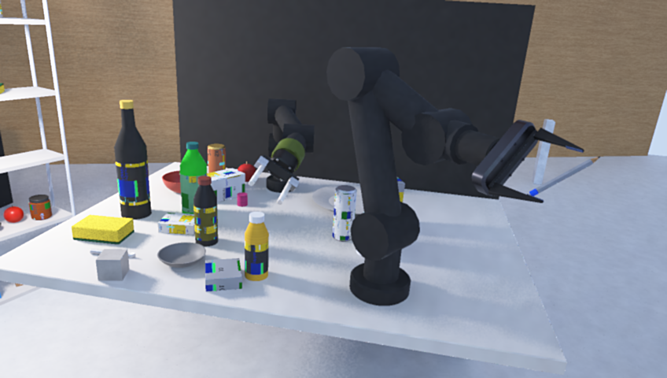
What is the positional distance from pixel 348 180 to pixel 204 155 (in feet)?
1.798

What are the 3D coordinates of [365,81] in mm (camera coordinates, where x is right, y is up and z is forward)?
(56, 188, 828)

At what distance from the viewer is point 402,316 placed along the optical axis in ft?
2.922

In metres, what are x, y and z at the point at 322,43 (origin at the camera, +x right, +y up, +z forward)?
(-0.035, 0.474, 1.544)

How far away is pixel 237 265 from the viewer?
980 mm

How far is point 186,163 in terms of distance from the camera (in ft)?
3.991

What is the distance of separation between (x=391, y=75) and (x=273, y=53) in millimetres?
825

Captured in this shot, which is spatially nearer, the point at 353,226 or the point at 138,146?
the point at 353,226

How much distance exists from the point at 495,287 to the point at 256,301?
0.505m

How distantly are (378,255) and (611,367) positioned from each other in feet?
4.767

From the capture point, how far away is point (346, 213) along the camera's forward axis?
3.767 ft

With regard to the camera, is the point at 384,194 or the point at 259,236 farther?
the point at 259,236

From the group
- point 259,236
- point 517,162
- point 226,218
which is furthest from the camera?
point 226,218

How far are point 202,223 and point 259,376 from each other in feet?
2.642

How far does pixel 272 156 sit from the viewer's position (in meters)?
1.134

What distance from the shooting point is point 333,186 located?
59.84 inches

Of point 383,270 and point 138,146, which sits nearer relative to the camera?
point 383,270

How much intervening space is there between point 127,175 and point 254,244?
0.451 m

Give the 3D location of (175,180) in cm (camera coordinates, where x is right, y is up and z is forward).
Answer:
(-49.2, 2.6, 147.3)

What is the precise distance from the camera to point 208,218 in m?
1.088

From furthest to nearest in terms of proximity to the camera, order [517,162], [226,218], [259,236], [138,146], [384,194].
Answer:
[226,218] > [138,146] > [259,236] > [384,194] > [517,162]

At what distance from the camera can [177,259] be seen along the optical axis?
1.037 meters

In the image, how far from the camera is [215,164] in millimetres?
1442
